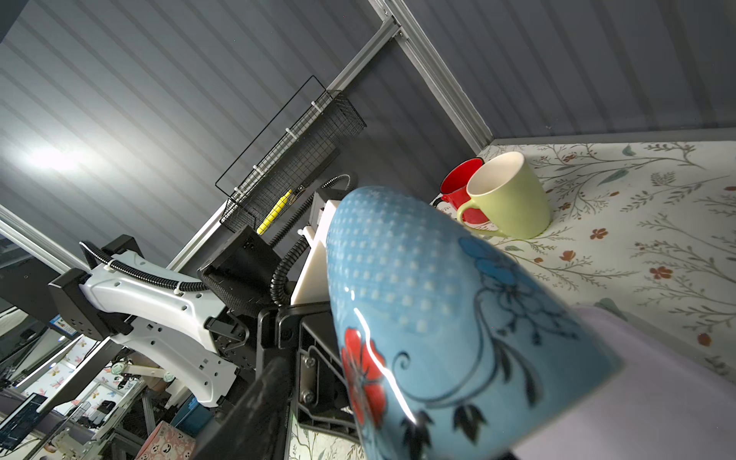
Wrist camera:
1. How far into the scene is the point at (423, 27), counting from the camera? I need it in centimeters. Reply in plain English.
It's about 61.6 centimetres away.
2. closer one? the point at (239, 244) / the point at (586, 290)
Reply in plain English.
The nearer one is the point at (239, 244).
3. How far does the camera sit from the point at (511, 85)? I need it in centimeters. Reply in plain English.
52.6 centimetres or so.
4. distance camera the point at (120, 259)
I need it in centimeters. Reply in plain English.
34.0 centimetres, roughly.
5. The point at (181, 434) is how far from the camera? I need it in centimeters. Reply in plain English.
About 73.4 centimetres.
6. How far back from the lens is the point at (361, 41)? I need it in centimeters. Reply in plain English.
It's 64.4 centimetres away.
